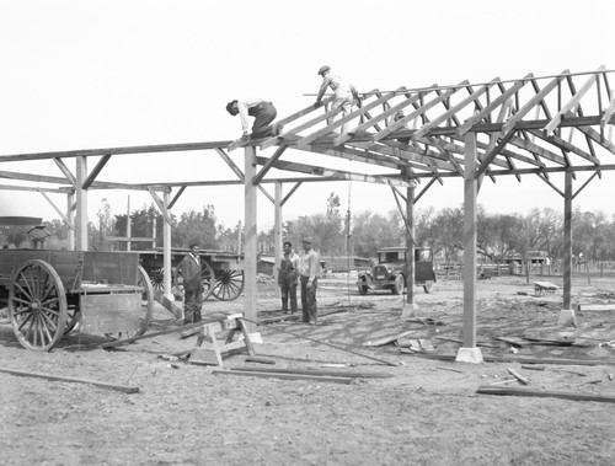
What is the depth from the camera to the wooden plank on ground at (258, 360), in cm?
968.8
